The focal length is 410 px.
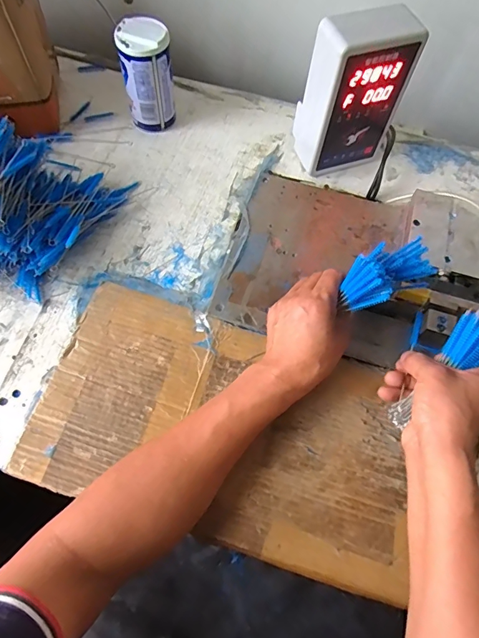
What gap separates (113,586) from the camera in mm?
328

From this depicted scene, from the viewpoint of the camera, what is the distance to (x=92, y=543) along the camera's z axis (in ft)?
1.043

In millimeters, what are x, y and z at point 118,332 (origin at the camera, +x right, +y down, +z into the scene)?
(-137, 15, 464)

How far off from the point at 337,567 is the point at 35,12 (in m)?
0.684

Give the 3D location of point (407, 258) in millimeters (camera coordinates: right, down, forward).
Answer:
(170, -61, 415)

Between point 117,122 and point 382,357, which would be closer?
point 382,357

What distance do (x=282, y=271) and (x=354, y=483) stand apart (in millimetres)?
248

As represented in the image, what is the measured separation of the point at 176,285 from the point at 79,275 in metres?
0.118

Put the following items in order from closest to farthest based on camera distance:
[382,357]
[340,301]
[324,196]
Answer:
[340,301]
[382,357]
[324,196]

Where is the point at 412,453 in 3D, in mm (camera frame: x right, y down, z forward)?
(151, 118, 358)

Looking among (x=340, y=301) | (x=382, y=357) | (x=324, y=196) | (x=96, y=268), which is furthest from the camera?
(x=324, y=196)

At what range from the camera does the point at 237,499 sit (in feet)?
1.306

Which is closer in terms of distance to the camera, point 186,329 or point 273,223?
point 186,329

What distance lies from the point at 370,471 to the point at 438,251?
26.0 centimetres

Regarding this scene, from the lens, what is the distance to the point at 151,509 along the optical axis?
338 millimetres

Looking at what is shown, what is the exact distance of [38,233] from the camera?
0.457m

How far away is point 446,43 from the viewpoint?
25.37 inches

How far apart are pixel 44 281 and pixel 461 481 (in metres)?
0.471

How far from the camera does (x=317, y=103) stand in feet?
1.616

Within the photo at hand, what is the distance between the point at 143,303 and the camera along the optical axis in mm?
481

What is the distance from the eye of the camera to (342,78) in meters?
0.451

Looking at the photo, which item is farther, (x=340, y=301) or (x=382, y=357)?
(x=382, y=357)

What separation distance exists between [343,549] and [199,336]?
0.256 meters
